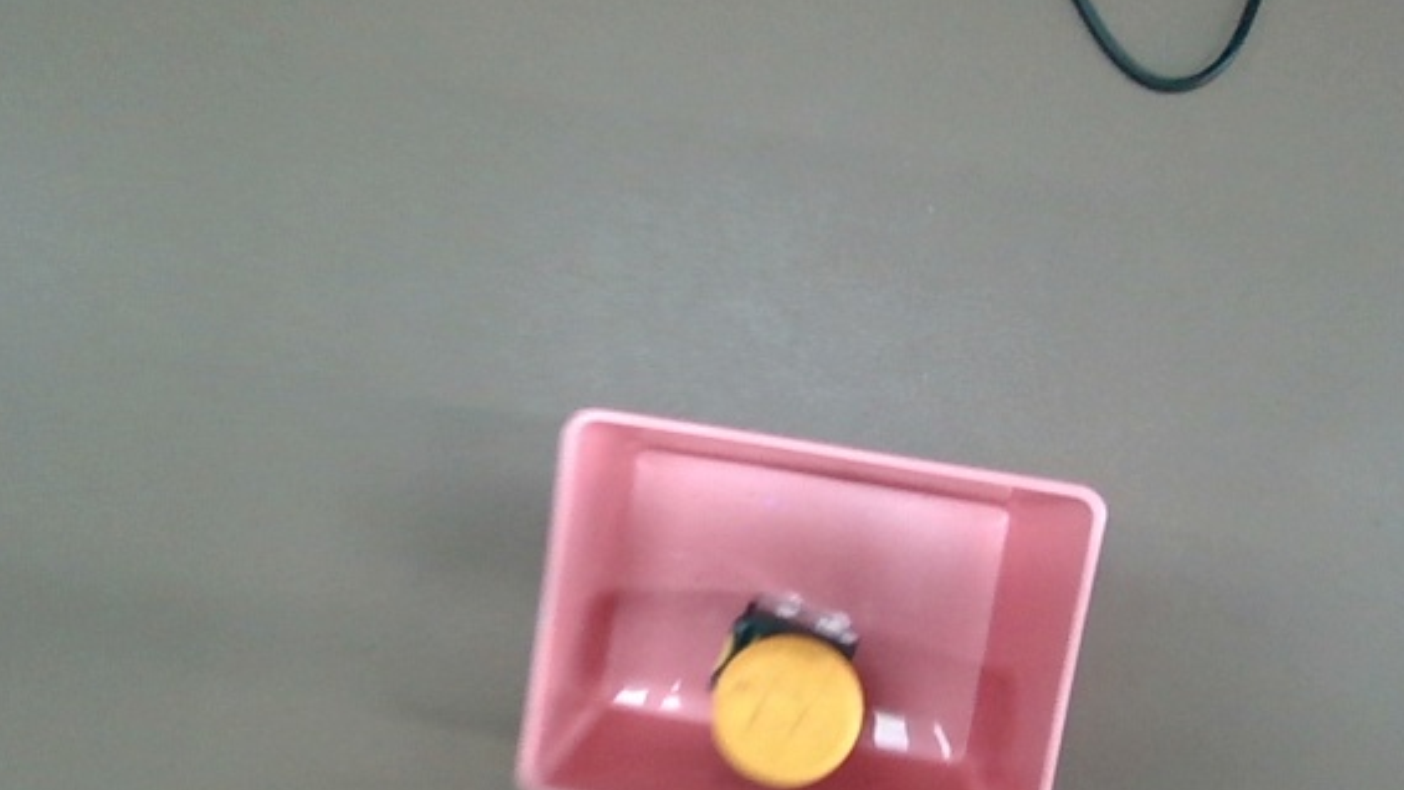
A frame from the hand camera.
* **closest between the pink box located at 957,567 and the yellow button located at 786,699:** yellow button
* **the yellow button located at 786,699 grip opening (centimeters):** 3.7
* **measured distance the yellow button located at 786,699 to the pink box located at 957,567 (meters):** 0.104
